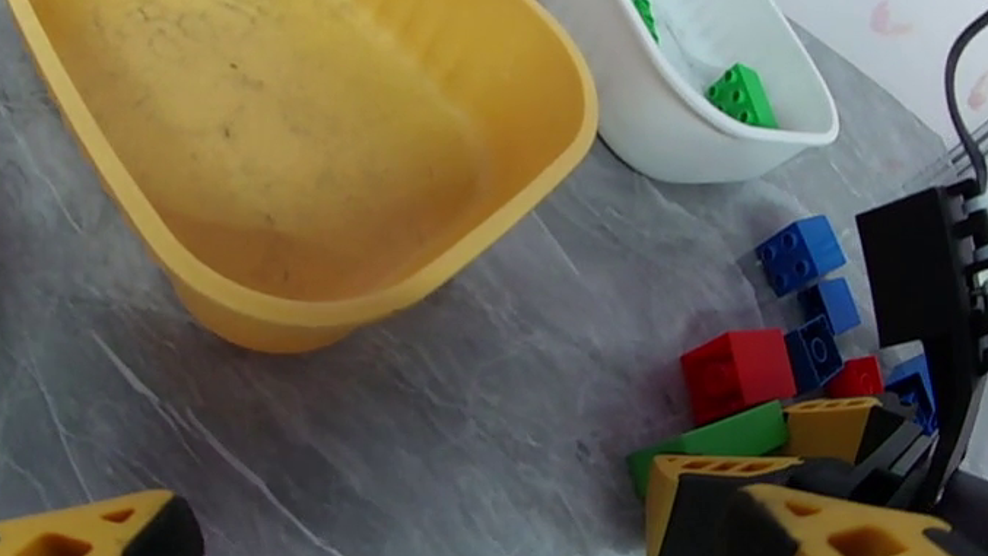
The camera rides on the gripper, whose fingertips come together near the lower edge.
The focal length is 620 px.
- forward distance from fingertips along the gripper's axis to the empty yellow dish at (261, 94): 16.8 cm.
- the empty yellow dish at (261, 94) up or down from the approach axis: Up.
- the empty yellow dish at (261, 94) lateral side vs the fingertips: Left.
